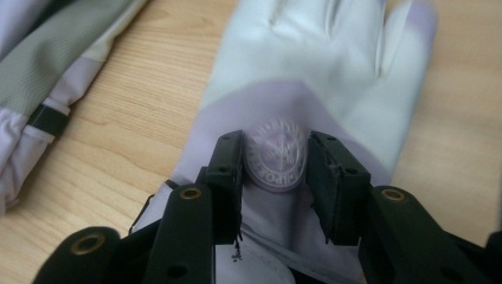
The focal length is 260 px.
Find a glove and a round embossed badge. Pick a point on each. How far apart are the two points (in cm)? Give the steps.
Glove: pixel (320, 69), depth ≈ 15.3 cm
Round embossed badge: pixel (276, 139), depth ≈ 10.6 cm
Difference in the image plane ≈ 5.2 cm
Depth difference = 15.3 - 10.6 = 4.7 cm
Distance = sqrt(difference in the image plane^2 + depth difference^2) = sqrt(5.2^2 + 4.7^2) = 7.0 cm
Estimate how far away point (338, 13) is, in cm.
16.4
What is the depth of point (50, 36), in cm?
16.6
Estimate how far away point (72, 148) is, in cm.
17.1
